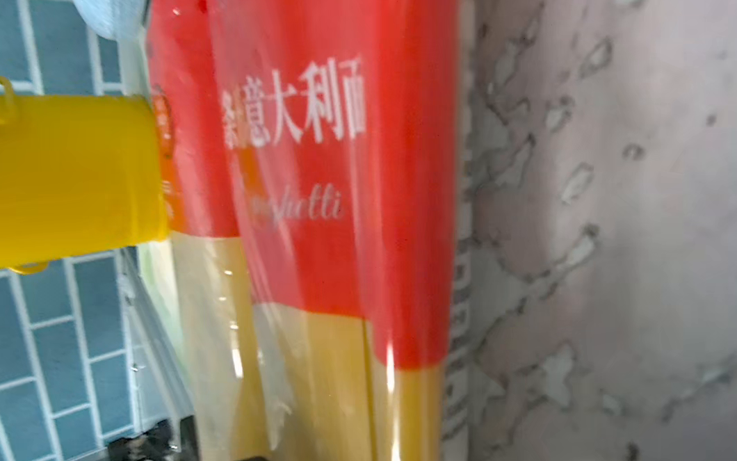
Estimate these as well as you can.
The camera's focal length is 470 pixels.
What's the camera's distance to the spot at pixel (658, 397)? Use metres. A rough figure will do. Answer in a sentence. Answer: From where the picture was taken, the spot at pixel (658, 397) is about 0.07 m away.
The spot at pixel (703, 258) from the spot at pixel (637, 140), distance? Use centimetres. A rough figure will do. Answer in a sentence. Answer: The estimated distance from the spot at pixel (637, 140) to the spot at pixel (703, 258) is 2 cm.
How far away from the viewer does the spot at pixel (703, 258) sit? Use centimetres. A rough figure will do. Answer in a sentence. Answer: The spot at pixel (703, 258) appears at a camera distance of 6 cm.
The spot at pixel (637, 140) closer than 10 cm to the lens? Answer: Yes.
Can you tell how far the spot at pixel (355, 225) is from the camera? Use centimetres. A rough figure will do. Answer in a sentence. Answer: The spot at pixel (355, 225) lies at roughly 8 cm from the camera.
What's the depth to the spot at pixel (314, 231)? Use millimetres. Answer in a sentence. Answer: Measured from the camera, the spot at pixel (314, 231) is 85 mm away.
